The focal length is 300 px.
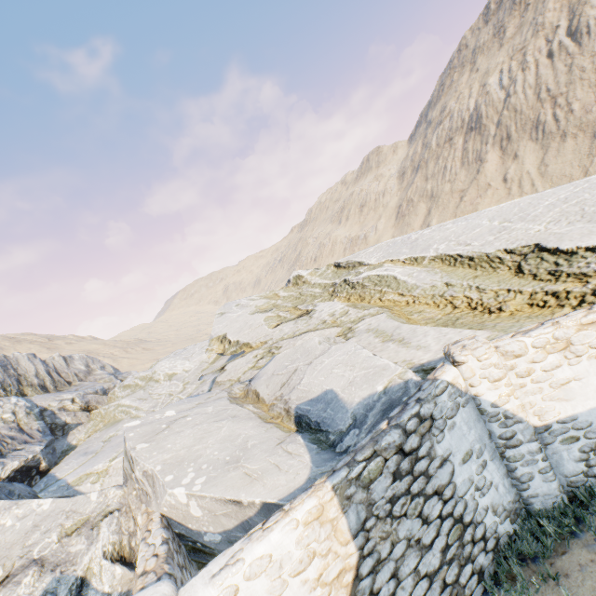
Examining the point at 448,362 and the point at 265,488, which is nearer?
the point at 265,488

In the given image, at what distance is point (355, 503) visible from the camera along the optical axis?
4070 mm

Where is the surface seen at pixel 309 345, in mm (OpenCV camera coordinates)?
(308, 1246, 7895)

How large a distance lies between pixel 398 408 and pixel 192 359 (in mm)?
11752

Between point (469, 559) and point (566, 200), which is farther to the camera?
point (566, 200)

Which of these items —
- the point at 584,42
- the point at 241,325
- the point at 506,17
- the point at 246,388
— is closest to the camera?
the point at 246,388

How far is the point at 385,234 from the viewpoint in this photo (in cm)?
5950

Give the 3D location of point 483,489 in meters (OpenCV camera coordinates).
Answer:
(3.14, 3.23, 5.03)

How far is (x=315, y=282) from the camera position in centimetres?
1477

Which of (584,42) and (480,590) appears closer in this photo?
(480,590)

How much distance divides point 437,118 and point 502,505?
78.4 metres

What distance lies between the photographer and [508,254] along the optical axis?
9.17 m

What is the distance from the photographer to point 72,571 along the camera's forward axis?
536 centimetres

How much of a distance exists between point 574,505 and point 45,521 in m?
10.0

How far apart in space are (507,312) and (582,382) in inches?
153

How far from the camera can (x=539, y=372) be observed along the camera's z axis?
201 inches

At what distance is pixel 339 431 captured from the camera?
5.72m

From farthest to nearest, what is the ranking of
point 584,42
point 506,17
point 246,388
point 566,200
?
point 506,17 > point 584,42 > point 566,200 > point 246,388

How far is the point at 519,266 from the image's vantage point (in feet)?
29.2

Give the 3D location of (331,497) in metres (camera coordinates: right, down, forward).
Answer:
(0.44, 2.65, 3.95)

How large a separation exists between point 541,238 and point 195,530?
1139 centimetres

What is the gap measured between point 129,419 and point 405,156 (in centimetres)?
8357

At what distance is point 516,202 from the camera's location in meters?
10.8
